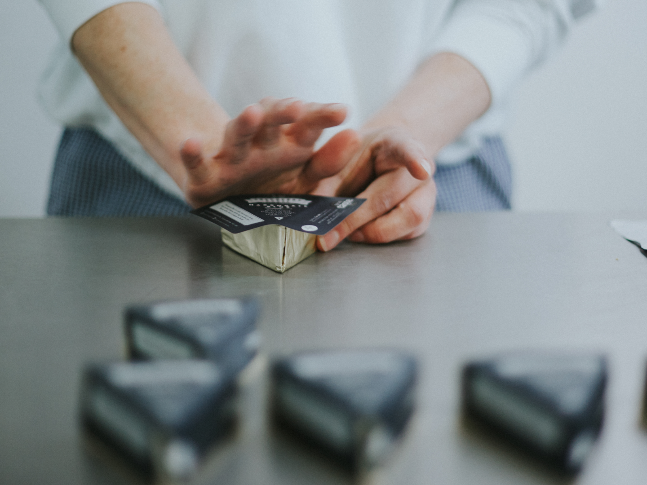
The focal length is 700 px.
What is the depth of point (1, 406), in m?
0.388
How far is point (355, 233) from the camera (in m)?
0.660
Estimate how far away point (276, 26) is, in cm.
82.1
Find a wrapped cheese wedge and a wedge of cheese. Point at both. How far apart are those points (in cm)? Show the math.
Wrapped cheese wedge: pixel (276, 225), depth: about 56.5 cm
Wedge of cheese: pixel (272, 245), depth: about 57.2 cm
Offset in the image plane: about 1.6 cm
Depth offset = 57.2 - 56.5 = 0.7 cm
Straight-line distance = sqrt(offset in the image plane^2 + depth offset^2) = sqrt(1.6^2 + 0.7^2) = 1.7 cm
